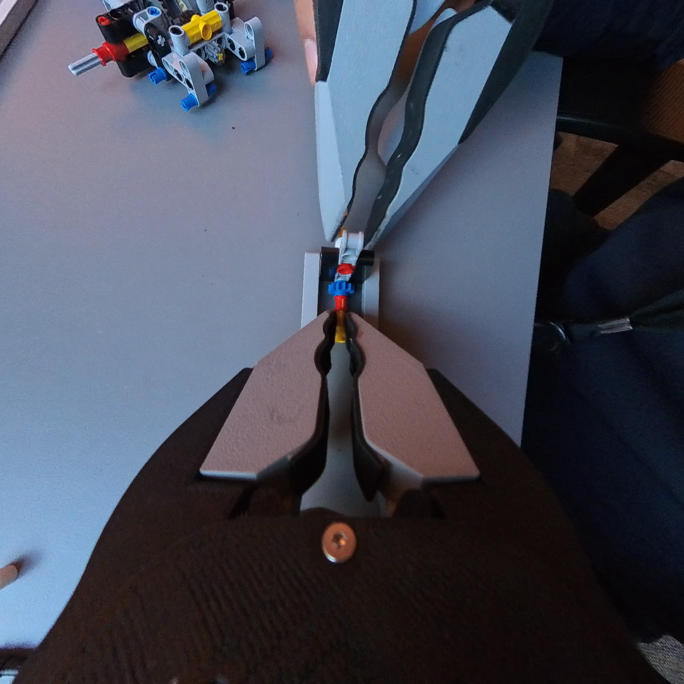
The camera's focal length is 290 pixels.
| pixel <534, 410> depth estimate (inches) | 9.2 |
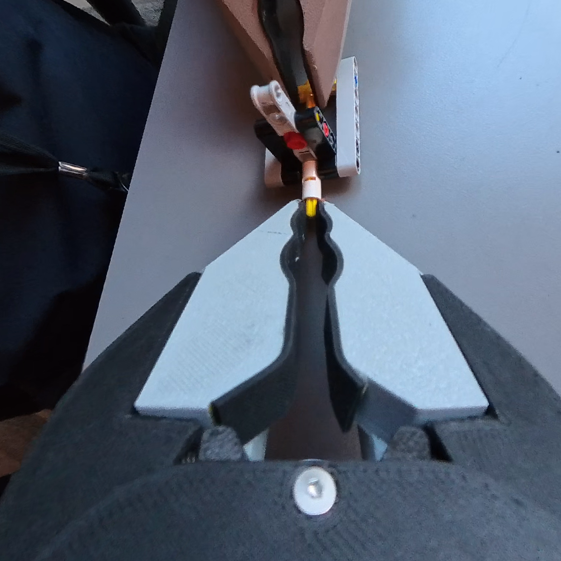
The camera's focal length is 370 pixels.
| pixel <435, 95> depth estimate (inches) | 5.3 |
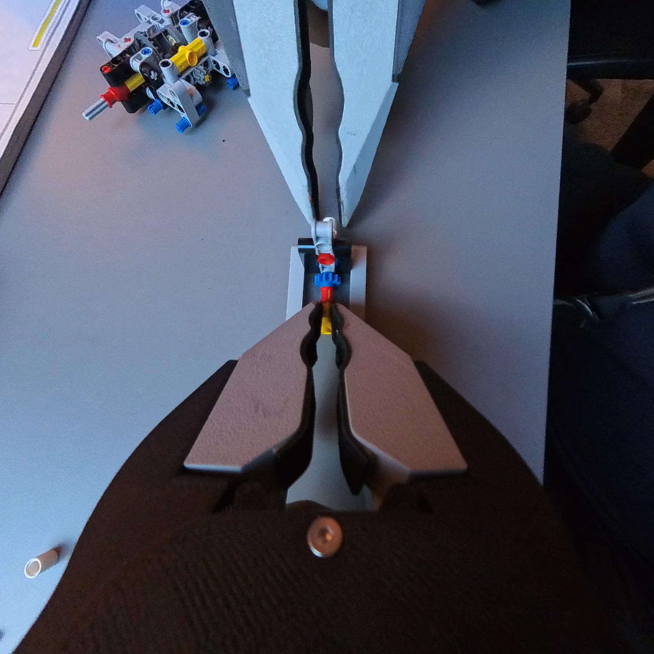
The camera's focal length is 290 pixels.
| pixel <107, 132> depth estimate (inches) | 7.8 |
